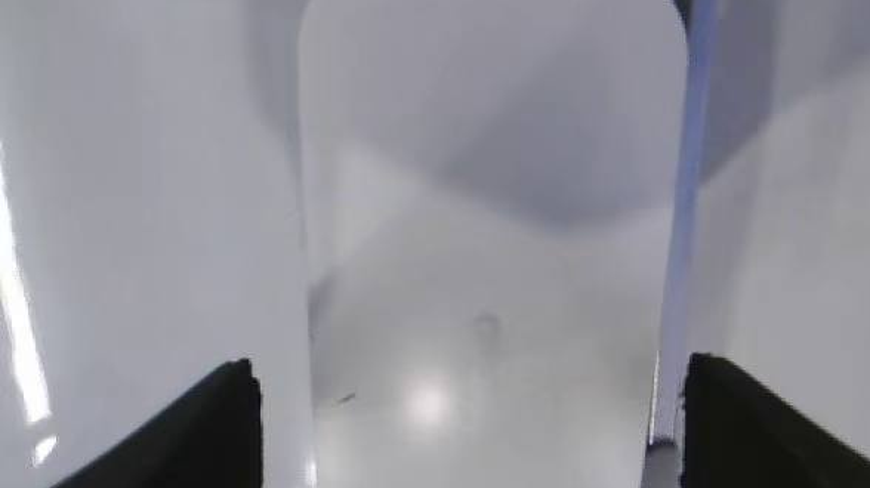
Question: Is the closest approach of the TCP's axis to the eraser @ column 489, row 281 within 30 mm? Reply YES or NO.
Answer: YES.

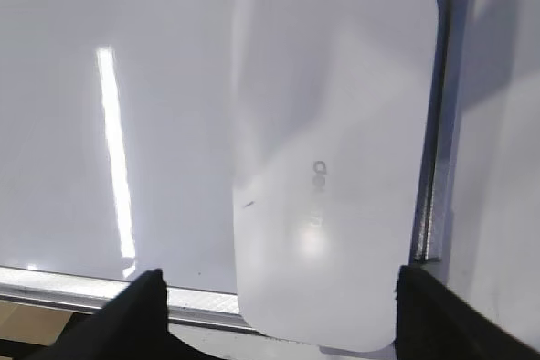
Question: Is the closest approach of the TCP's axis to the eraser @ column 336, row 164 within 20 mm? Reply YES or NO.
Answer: NO.

